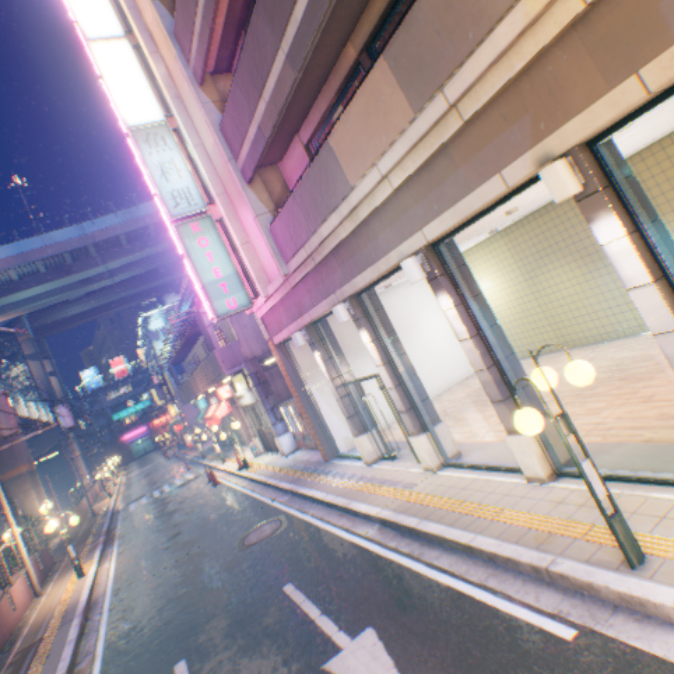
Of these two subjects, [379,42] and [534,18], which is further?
[379,42]

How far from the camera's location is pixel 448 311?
780 cm

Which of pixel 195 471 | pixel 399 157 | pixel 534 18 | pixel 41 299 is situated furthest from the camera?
pixel 41 299

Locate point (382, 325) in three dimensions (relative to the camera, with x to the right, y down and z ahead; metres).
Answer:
(0.99, -0.31, 10.41)

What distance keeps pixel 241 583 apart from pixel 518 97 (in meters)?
9.95

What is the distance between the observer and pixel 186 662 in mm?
7594

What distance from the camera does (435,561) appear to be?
724 cm

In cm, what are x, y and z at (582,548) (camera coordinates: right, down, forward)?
(285, 246, 577)

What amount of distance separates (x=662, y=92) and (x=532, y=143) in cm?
125

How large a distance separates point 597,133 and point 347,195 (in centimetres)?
425

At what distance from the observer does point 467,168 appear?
20.5 ft

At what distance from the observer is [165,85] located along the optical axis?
1332cm

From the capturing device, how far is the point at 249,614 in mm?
8196

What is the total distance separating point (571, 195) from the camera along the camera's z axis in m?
4.97

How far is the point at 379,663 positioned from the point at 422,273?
5373 mm

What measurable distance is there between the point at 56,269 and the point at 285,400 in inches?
1620

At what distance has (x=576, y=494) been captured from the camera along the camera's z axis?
273 inches

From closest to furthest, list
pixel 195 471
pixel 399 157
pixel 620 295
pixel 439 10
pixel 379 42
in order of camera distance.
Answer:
pixel 439 10 < pixel 399 157 < pixel 379 42 < pixel 620 295 < pixel 195 471

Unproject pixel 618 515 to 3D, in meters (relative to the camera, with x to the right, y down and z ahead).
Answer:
(2.94, 1.86, 5.19)

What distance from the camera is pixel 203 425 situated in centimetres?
4590

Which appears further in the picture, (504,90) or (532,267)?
(532,267)

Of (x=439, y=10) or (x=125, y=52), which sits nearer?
(x=439, y=10)

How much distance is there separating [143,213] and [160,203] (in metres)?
39.4
